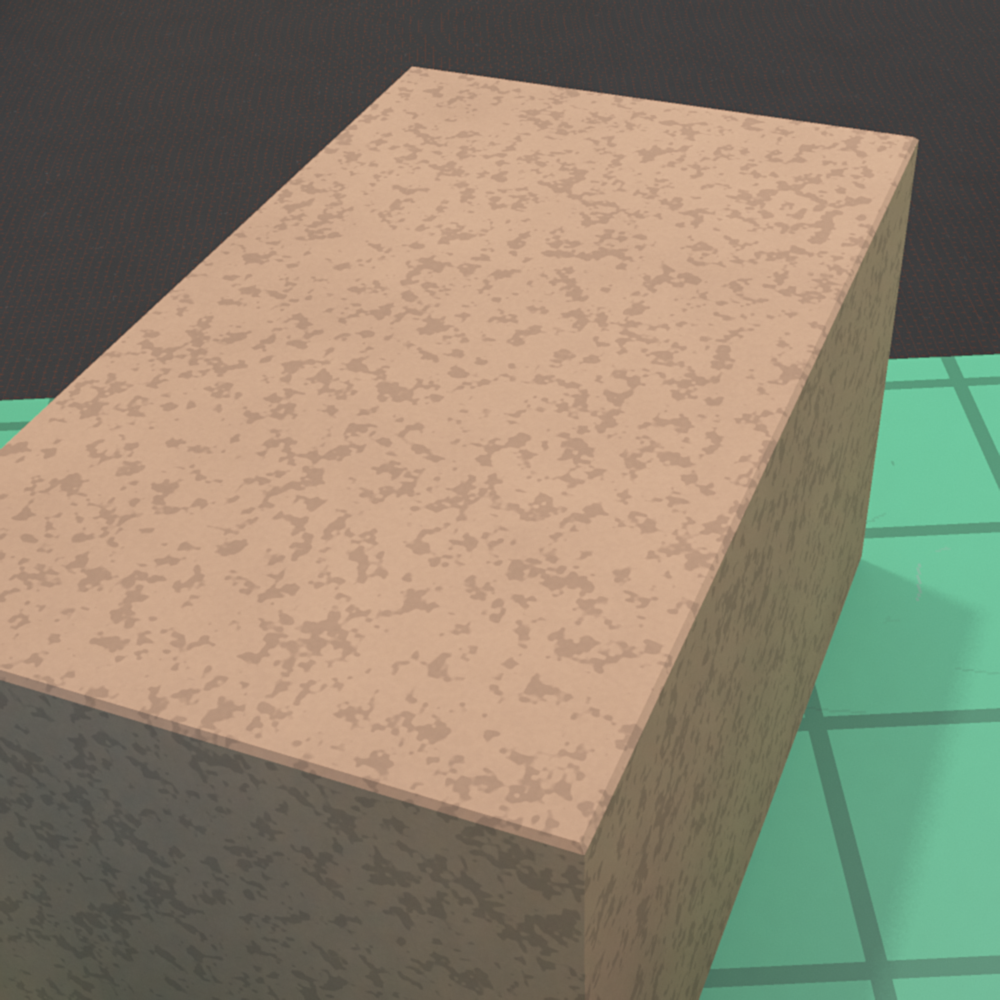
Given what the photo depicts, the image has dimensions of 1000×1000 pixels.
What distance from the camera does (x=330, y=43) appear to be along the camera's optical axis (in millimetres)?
2301

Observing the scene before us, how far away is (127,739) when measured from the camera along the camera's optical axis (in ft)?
0.62

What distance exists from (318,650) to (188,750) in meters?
0.02

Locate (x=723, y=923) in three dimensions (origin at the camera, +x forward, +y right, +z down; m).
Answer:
(0.275, 0.038, 0.072)

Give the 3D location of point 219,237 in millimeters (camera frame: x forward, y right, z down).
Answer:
(1869, -322, -302)

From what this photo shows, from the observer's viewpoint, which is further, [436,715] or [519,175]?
[519,175]

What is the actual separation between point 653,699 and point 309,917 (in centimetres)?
5.0

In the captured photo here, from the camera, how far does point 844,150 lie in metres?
0.29

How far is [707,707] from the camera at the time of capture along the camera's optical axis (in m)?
0.22

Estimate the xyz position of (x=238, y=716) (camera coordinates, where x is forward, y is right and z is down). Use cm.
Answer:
(18.4, -3.0, 2.5)

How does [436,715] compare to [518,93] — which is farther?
[518,93]

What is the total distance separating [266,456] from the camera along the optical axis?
0.732 ft

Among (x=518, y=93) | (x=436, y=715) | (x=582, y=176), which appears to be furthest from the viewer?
(x=518, y=93)

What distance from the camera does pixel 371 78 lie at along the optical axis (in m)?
2.20

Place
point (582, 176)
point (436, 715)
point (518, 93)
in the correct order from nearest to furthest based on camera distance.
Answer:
point (436, 715)
point (582, 176)
point (518, 93)

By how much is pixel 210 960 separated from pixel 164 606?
0.05 meters

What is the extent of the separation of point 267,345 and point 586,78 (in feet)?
6.61

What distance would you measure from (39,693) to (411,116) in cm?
15.4

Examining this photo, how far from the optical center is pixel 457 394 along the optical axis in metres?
0.23

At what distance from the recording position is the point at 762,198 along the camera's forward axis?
0.28 metres

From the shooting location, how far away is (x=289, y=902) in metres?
0.20

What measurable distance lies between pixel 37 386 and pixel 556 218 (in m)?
1.45

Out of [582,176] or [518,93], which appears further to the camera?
[518,93]
